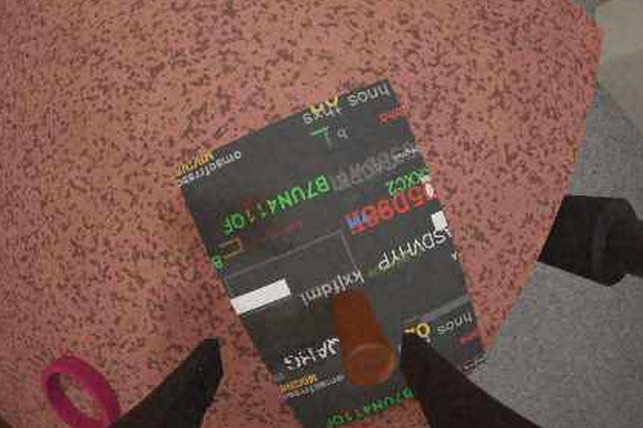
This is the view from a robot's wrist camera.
1. Relative to my fingertips, how far to the side is the cylinder (cm)? Tell me briefly.
Approximately 2.3 centimetres to the right.
2. Which way is the roll of tape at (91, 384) from the gripper, left or right? Tell me briefly.
The roll of tape? left.
3. Estimate the left/right move needed to align the gripper with the book. Measure in cm. Tell me briefly.
1.4 centimetres to the right.
4. I need to line up with the surface at (63, 234). How far sideways (cm)? Tell me briefly.
Looks like 22.3 centimetres to the left.
5. how far forward must the claw go to be level with the book
Measure in cm. Tell me briefly.
Estimated 9.9 centimetres.
